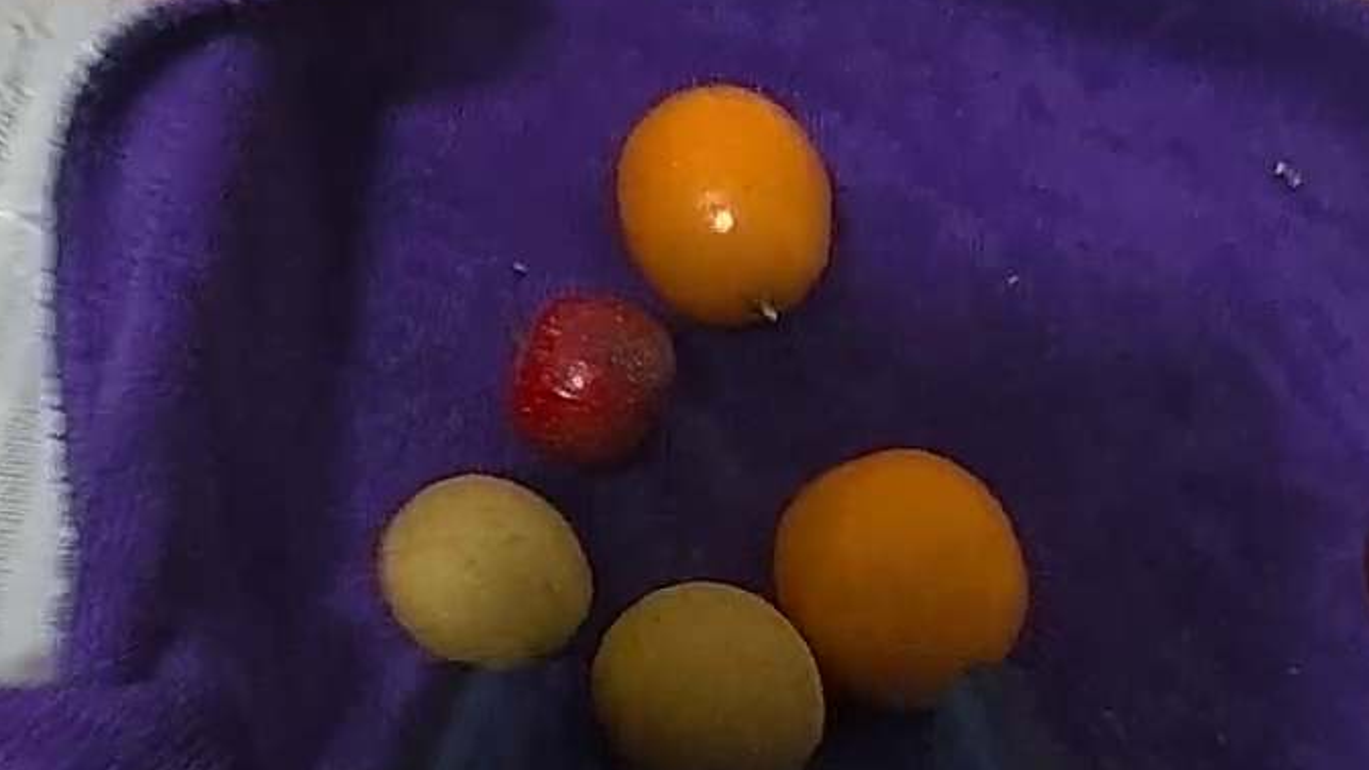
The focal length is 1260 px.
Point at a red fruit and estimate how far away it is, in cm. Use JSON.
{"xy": [599, 355], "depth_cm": 16.4}
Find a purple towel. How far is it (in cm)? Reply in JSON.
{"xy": [1154, 190], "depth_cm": 24.8}
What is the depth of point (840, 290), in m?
0.206
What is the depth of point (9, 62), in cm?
18.3
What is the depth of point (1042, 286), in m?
0.222
